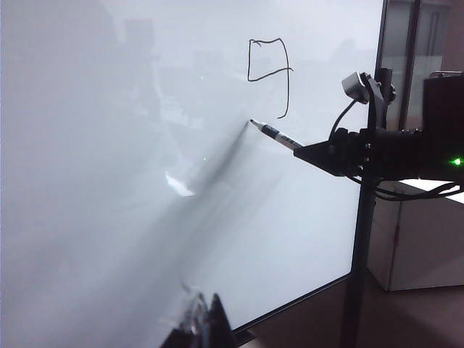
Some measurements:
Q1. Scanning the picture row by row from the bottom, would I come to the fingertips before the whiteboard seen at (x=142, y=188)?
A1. yes

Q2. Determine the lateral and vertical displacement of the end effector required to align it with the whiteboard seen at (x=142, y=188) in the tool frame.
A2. left by 12.3 centimetres, down by 15.2 centimetres

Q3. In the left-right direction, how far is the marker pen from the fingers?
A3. right by 4.5 centimetres

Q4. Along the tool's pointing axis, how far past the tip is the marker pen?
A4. about 42.0 centimetres

